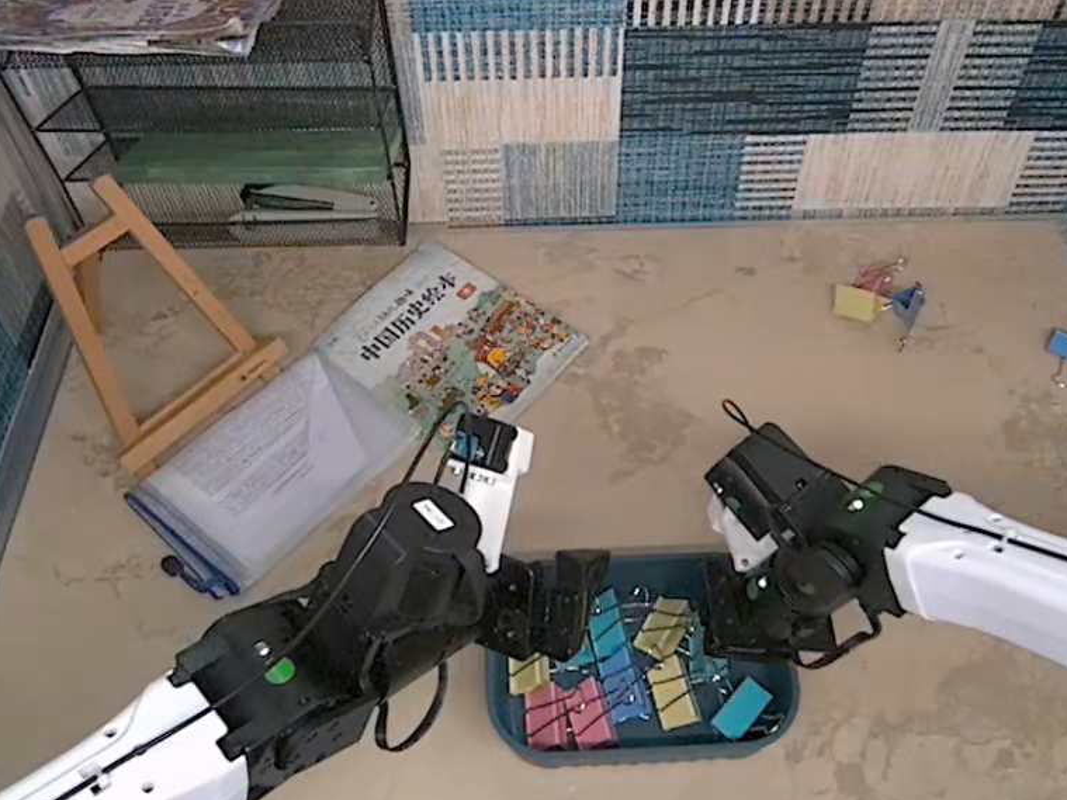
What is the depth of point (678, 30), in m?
1.073
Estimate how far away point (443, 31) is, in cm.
106.5
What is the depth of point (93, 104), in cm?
108.9
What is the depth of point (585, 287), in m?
1.172
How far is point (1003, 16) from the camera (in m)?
1.065
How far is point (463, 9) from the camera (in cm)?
104.4
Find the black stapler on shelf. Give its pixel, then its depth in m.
(259, 196), 1.124 m
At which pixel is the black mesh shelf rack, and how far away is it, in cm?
(294, 138), 110.3 cm
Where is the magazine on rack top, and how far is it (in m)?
(221, 14), 0.884 m
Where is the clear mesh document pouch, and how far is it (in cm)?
(253, 495), 100.5 cm
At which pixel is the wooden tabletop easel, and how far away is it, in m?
(142, 452), 0.992 m
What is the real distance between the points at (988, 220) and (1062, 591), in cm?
81.6
